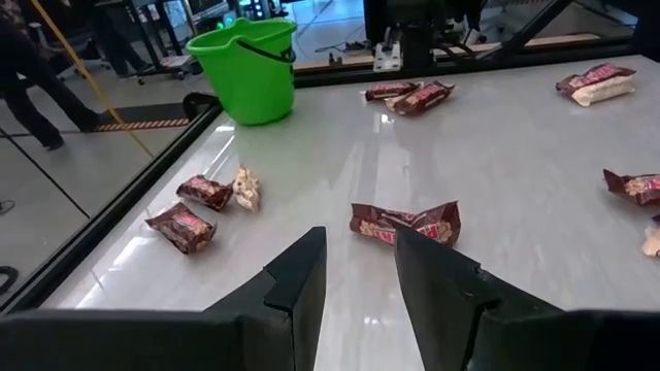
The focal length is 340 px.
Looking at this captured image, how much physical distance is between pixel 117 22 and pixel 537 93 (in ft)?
14.875

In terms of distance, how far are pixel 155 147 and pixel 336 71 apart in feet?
7.306

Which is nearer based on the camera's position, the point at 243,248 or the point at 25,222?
the point at 243,248

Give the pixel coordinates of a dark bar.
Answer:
(406, 223)

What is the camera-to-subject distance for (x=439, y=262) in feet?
0.255

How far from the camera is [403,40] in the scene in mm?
595

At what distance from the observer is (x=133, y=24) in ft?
12.399

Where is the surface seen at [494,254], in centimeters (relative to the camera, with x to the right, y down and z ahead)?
(13.2, 5.3, 27.2)

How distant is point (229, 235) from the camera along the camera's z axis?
1.118 feet

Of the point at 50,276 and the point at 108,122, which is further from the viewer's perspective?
the point at 108,122

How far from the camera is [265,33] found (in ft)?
1.767

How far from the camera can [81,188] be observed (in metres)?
2.163

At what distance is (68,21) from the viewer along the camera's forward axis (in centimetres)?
360.2

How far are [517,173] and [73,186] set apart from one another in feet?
8.763

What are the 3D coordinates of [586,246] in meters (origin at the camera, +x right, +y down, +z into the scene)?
(0.201, 0.046, 0.263)

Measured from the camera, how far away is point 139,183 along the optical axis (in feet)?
1.411

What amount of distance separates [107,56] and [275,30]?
14.268 feet

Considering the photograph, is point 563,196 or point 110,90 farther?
point 110,90
